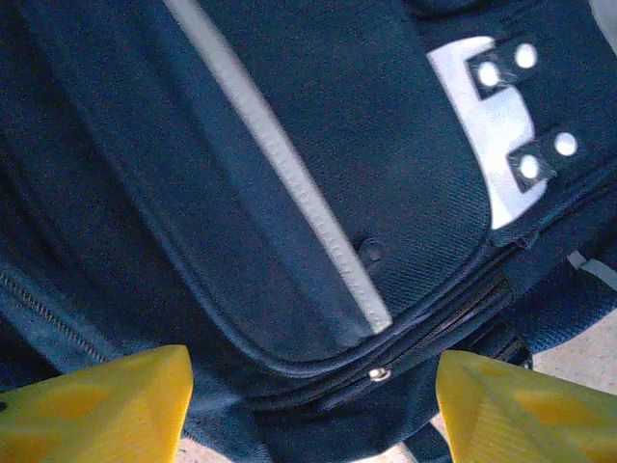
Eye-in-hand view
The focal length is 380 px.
fingertip line-up move for the navy fabric backpack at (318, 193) = 0.1 centimeters to the right, 1.5 centimeters up
gap fingertips the zipper at (17, 291) = 9.1 centimeters
forward reach from the fingertips to the navy fabric backpack = 8.2 centimeters
